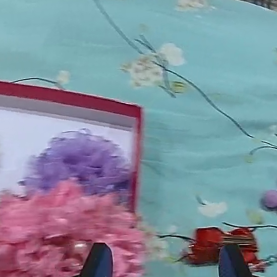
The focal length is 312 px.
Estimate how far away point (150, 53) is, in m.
0.319
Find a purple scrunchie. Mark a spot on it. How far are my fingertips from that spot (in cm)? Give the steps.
Where the fingertips would meet: at (163, 252), depth ≈ 13.1 cm
Purple scrunchie: at (78, 163), depth ≈ 20.9 cm
Forward = object depth − fingertip depth = 20.9 − 13.1 = 7.8 cm
Right of the fingertips ≈ -5.9 cm
Down from the fingertips ≈ -4.0 cm
Total distance = √(forward² + right² + down²) = √(7.8² + (-5.9)² + (-4.0)²) = 10.6 cm
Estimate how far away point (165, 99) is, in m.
0.307
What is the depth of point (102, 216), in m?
0.167
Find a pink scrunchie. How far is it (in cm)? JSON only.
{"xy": [59, 244], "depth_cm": 15.7}
